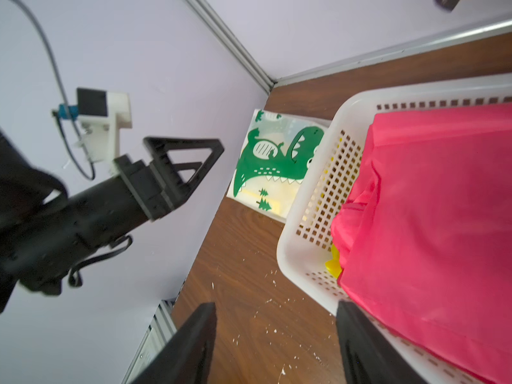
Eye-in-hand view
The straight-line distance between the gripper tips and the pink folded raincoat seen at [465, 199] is 21.5 cm.
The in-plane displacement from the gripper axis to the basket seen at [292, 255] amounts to 3.5 cm to the right and 12.2 cm down.
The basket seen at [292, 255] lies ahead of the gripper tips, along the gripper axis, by 17.3 cm.
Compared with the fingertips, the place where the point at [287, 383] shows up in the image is lower.
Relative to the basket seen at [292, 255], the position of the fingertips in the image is lower.
